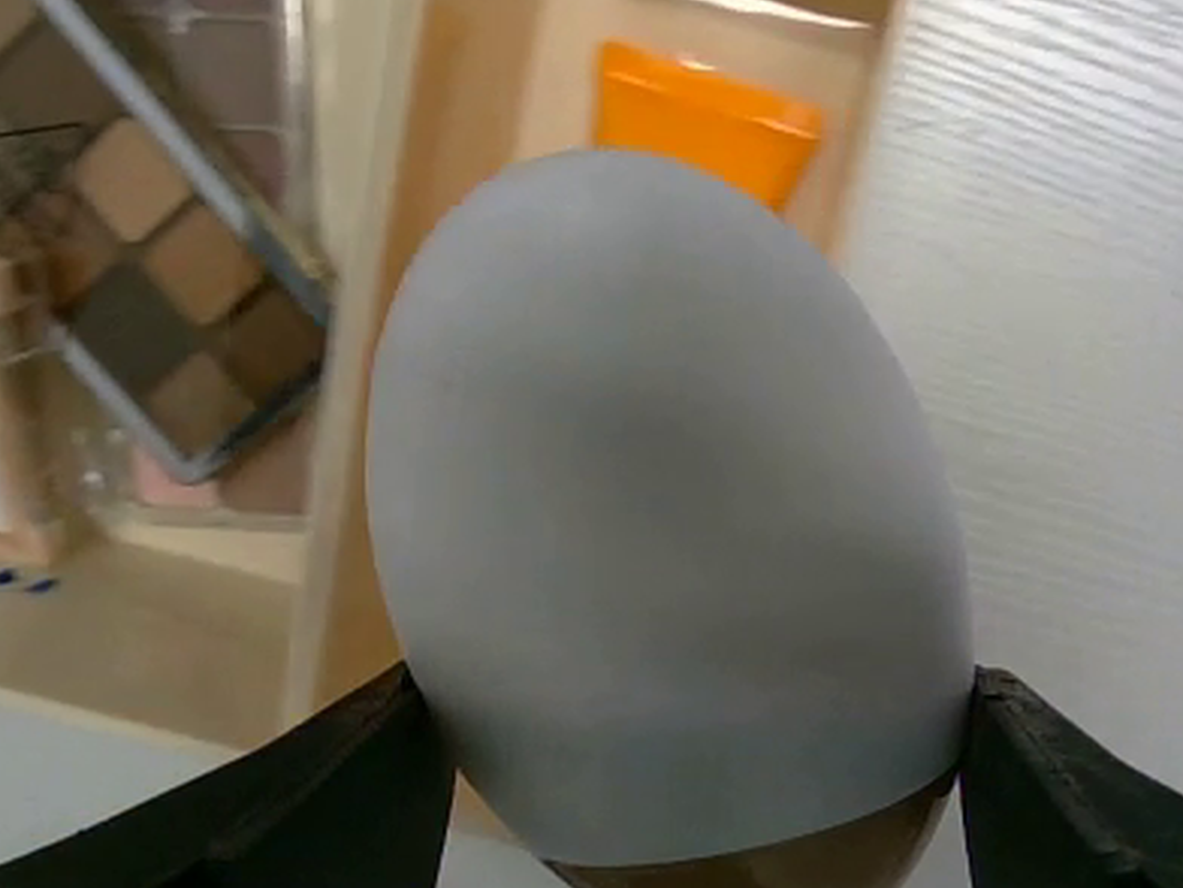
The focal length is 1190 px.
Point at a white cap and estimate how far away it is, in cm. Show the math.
Location: (668, 530)
Edges: (540, 162), (767, 844)
Apparent span = √((767 - 540)² + (844 - 162)²) = 719 px
Real span ≈ 7.5 cm
Distance = focal length · real span / apparent span = 1190 · 7.5 / 719 = 12.4 cm
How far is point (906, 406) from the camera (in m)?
0.123
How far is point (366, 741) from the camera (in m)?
0.114
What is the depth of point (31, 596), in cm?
24.4
